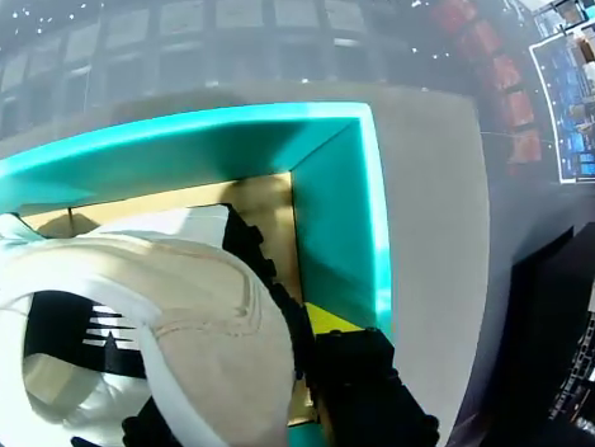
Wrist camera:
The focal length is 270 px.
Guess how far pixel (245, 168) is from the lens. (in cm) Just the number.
17.5
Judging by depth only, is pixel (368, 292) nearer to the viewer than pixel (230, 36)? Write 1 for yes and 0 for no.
1
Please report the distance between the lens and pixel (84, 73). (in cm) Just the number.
17.9
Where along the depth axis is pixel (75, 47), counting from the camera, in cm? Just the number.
17.0
